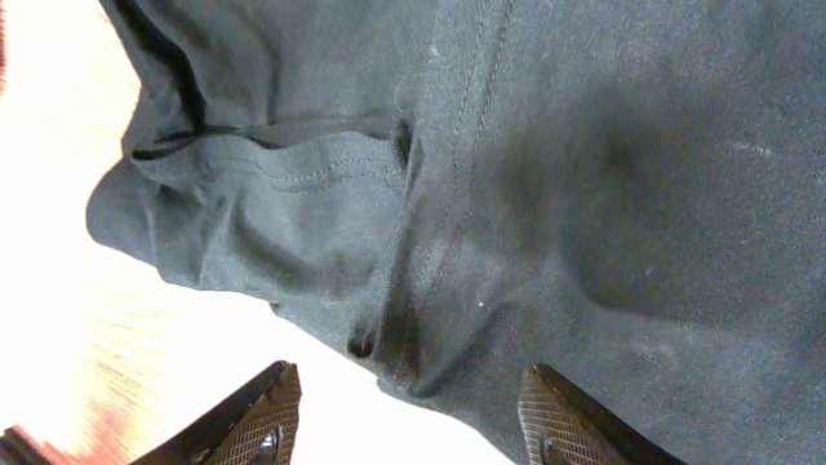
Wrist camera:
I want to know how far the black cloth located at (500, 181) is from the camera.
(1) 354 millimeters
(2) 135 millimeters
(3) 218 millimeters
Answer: 2
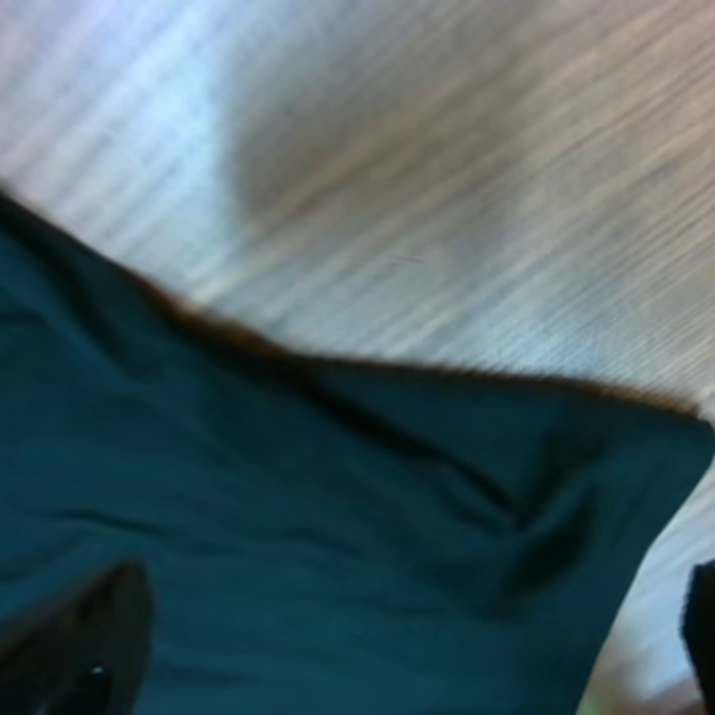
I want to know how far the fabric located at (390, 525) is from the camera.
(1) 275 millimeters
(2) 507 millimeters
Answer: 1
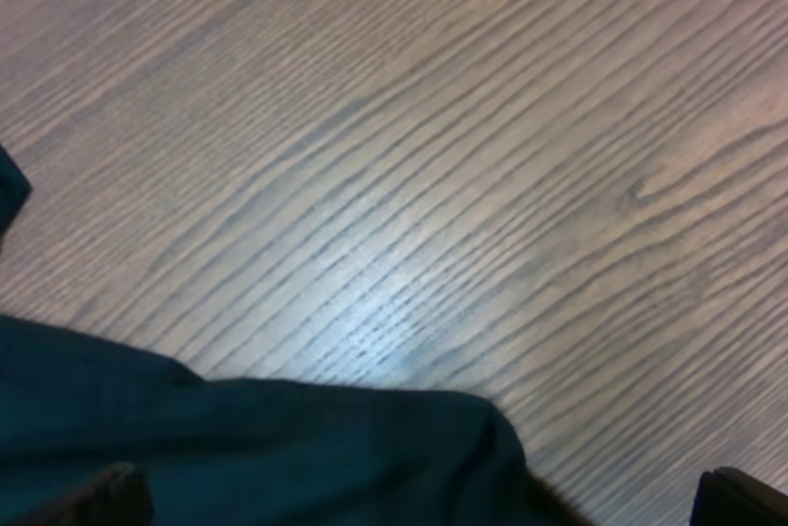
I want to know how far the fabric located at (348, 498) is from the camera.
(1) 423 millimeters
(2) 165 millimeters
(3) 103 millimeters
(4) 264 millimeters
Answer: 4
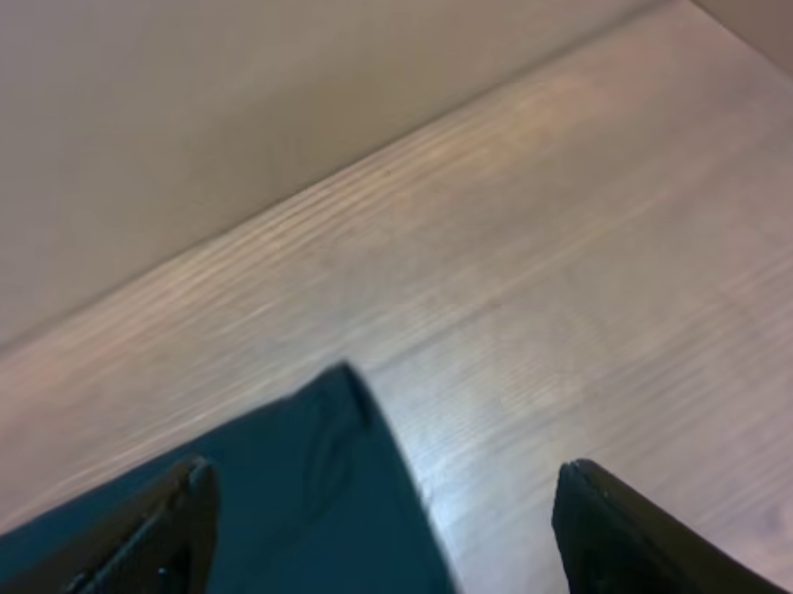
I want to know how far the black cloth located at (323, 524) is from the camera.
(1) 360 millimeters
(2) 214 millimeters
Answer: 1
